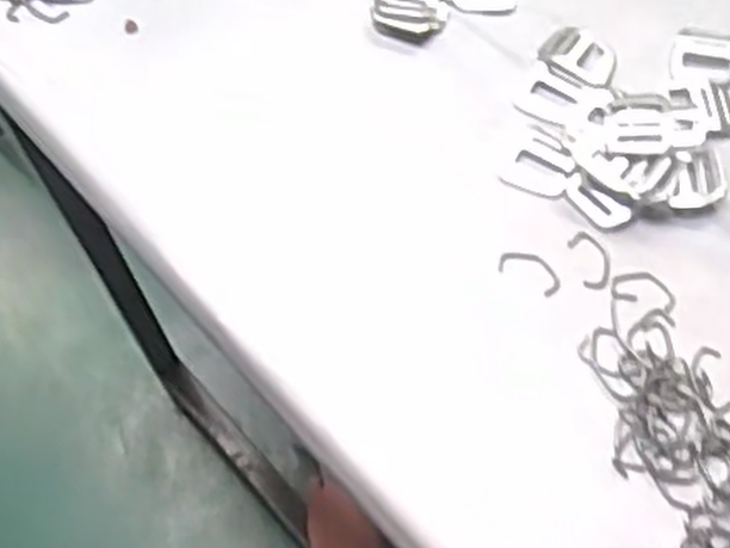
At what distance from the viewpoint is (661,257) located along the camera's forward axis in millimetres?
494

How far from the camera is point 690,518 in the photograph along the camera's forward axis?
1.405 ft

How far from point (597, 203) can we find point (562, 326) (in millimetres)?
76

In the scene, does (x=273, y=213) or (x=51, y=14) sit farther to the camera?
(x=51, y=14)

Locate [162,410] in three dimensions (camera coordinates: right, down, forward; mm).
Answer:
(-265, 176, 1332)

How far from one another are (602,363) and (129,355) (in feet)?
3.310

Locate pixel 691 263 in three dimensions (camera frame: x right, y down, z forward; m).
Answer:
(0.175, -0.005, 0.492)

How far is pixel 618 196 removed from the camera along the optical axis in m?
0.506

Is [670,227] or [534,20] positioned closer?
[670,227]

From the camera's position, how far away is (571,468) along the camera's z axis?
0.450 metres

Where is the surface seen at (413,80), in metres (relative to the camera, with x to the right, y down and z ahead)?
(0.030, -0.118, 0.568)

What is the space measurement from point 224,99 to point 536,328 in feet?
0.770

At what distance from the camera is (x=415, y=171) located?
538 mm

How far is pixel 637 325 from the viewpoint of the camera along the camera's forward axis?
18.77 inches

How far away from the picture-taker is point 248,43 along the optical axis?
0.597m

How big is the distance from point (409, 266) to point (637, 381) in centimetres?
13.4

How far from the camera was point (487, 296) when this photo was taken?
49.8 centimetres

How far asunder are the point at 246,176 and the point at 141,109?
83 millimetres

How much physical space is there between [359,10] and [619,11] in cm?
16.9

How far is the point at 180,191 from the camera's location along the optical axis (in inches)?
21.20
